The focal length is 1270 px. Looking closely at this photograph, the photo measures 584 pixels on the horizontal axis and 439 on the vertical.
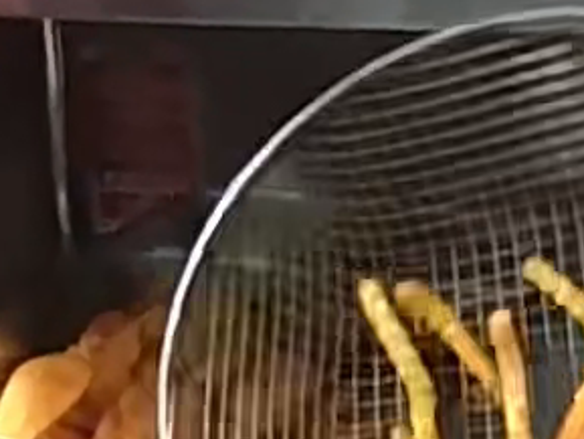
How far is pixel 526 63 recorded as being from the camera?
436mm

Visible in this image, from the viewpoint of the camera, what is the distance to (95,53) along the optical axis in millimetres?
905

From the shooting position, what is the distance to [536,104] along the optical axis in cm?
44.5

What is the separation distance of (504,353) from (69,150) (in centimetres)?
55.0

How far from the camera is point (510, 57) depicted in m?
0.43

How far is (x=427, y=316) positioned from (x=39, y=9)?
31.4cm

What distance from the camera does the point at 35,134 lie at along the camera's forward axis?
0.91 meters

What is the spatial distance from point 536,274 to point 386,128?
7.7 cm

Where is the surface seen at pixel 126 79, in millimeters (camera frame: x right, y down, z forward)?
(-116, -99, 911)

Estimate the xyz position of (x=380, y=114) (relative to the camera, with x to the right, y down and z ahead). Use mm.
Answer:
(31, -37, 444)

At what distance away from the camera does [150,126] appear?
926 millimetres

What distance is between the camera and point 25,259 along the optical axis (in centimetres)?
90.5

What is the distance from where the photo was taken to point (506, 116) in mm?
448

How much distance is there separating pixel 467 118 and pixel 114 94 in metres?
0.51

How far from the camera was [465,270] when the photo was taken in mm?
475

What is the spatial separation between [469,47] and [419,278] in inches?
3.71

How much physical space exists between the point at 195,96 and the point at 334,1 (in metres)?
0.28

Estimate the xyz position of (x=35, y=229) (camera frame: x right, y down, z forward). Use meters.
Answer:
(-0.180, 0.007, 0.921)
